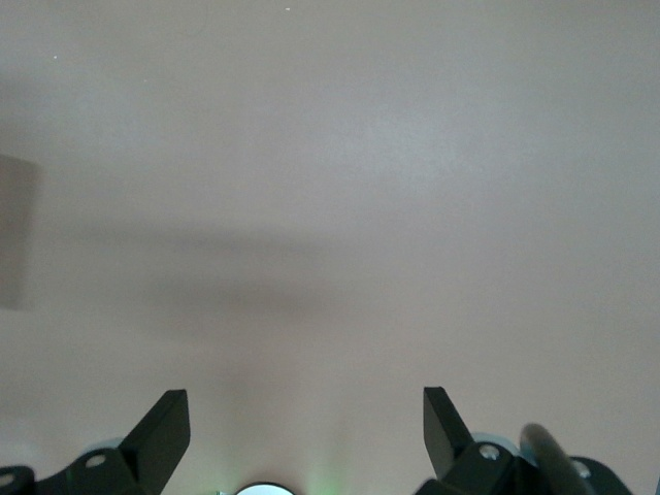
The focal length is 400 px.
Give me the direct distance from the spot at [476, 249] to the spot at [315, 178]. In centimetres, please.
approx. 28 cm
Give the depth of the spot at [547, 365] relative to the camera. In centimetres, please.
approx. 66 cm
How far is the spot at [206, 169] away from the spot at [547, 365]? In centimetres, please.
approx. 64 cm
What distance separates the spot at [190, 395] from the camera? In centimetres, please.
approx. 68 cm
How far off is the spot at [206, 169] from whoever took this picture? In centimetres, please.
approx. 62 cm
